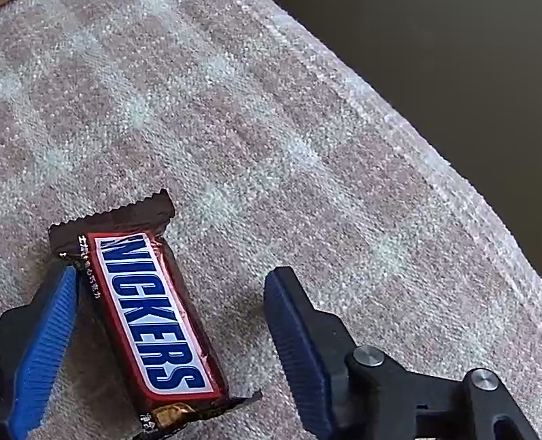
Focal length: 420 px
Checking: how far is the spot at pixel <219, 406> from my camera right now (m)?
Around 0.104m
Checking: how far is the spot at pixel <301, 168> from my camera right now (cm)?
Around 15.2cm
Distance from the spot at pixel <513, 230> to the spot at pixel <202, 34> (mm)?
Around 617mm
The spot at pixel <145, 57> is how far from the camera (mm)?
Around 159mm
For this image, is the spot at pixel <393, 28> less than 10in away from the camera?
No
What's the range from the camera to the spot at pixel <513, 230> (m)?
Around 0.600m
